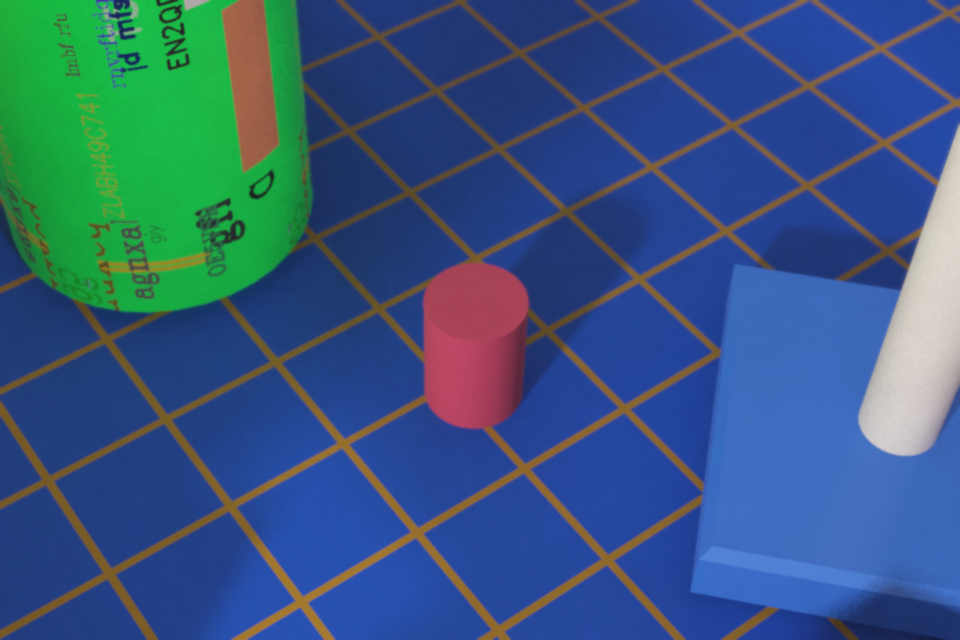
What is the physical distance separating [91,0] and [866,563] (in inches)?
6.48

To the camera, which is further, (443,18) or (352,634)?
(443,18)

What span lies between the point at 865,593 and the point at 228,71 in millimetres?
147

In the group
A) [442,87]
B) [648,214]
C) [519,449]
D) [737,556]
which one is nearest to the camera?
[737,556]

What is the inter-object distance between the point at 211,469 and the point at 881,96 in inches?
7.47

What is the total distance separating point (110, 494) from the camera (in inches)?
11.33

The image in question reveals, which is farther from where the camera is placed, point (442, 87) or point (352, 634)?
point (442, 87)

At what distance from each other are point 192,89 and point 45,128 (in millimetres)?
29

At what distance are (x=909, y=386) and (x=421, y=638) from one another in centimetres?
9.8

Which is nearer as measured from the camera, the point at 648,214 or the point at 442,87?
the point at 648,214

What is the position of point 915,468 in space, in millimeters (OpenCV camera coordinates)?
(81, 27, 277)

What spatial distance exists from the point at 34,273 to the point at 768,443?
0.156 metres

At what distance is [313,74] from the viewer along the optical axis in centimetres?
37.1

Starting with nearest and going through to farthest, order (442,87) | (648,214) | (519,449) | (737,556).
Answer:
(737,556) < (519,449) < (648,214) < (442,87)

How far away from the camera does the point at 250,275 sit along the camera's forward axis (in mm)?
314

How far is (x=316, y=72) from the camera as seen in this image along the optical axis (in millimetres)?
371

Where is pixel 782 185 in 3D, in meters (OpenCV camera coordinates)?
(0.070, -0.031, 0.348)

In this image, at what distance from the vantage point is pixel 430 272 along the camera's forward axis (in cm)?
32.8

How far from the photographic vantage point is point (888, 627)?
270 millimetres

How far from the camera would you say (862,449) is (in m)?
0.280

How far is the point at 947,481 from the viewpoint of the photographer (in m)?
0.276

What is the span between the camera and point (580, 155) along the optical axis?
35.3 centimetres

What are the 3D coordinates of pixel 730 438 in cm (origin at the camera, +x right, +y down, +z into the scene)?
(4.7, 2.2, 28.1)
